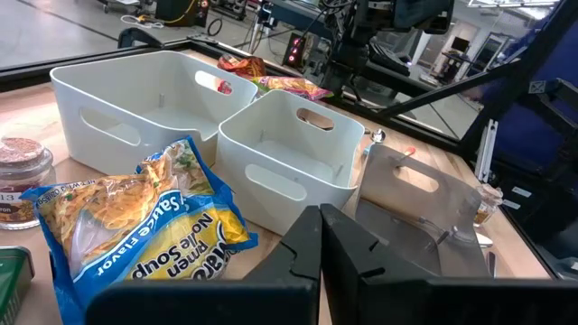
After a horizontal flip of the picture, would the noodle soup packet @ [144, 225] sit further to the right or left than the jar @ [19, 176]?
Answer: left
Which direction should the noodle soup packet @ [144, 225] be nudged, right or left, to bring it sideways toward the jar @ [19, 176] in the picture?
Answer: left
